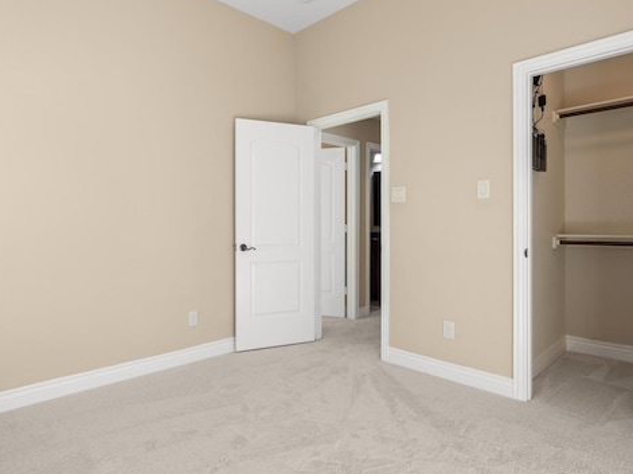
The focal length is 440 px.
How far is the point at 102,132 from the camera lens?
3.08 metres

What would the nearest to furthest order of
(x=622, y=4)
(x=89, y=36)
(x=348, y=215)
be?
(x=622, y=4)
(x=89, y=36)
(x=348, y=215)

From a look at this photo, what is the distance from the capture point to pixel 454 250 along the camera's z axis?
322cm

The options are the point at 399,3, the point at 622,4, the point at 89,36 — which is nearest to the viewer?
the point at 622,4

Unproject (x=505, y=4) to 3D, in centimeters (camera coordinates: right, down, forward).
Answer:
(122, -150, 298)

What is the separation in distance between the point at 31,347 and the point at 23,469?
100cm

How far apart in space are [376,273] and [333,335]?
182 cm

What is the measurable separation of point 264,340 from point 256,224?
1.07 metres

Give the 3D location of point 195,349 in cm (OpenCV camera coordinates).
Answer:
(-102, 95, 363)

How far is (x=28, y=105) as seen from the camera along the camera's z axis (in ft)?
8.91

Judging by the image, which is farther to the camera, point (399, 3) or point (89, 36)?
point (399, 3)

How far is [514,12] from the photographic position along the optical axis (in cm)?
294

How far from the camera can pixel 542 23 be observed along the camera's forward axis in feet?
9.26

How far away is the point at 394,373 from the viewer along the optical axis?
332 centimetres

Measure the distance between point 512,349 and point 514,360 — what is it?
0.07 m

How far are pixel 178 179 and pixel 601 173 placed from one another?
3.57 meters

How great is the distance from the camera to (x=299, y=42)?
14.7 ft

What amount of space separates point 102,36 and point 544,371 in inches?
161

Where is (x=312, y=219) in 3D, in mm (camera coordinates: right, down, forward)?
(-45, -164, 4264)

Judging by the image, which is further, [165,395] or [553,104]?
[553,104]

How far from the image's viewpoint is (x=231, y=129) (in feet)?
12.9

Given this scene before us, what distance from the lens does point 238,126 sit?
3.90 m

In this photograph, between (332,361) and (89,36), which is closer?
(89,36)
